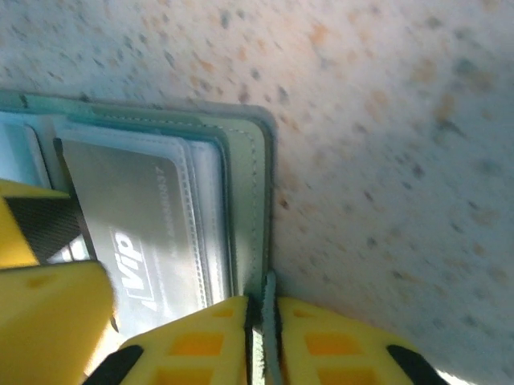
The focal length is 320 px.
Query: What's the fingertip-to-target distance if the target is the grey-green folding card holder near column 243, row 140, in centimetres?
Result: Roughly 5.2 cm
